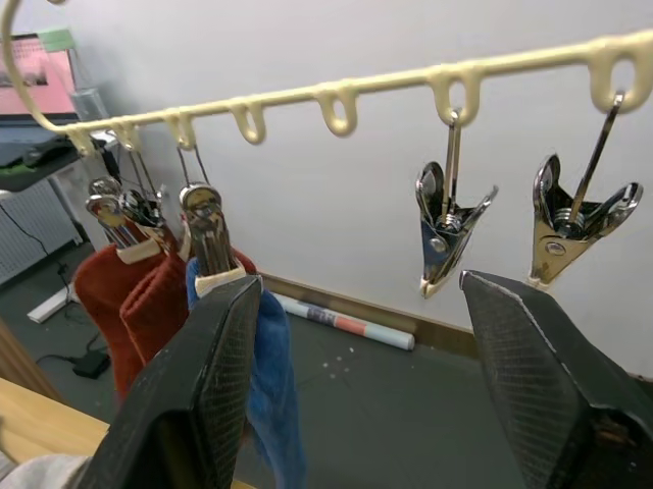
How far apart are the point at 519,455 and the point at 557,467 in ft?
0.037

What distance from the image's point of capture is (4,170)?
89.5 centimetres

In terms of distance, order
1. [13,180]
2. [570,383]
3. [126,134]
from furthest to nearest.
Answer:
[13,180] → [126,134] → [570,383]

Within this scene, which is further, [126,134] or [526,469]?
[126,134]

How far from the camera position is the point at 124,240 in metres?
0.219

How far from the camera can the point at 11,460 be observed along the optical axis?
0.300m

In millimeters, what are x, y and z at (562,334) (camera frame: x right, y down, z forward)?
(41, 16, 69)

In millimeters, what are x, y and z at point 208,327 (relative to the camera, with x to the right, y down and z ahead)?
(-22, 16, 73)

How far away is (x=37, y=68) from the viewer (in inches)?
41.93

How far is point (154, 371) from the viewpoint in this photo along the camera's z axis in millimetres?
65

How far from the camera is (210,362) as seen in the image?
0.066 metres

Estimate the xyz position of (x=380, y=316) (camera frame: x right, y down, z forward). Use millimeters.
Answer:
(161, 227, 1220)

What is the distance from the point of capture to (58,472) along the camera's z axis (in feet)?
0.913

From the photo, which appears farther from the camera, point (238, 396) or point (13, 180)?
point (13, 180)

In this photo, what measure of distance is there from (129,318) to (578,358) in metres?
0.203

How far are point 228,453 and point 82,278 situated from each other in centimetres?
20.9

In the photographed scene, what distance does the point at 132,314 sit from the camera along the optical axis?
0.205m

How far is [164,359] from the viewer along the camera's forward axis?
0.067 metres

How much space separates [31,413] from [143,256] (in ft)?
0.748

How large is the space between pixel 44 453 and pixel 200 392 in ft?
1.112

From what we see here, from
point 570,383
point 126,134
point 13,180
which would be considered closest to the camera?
point 570,383

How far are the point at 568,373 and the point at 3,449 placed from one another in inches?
15.97
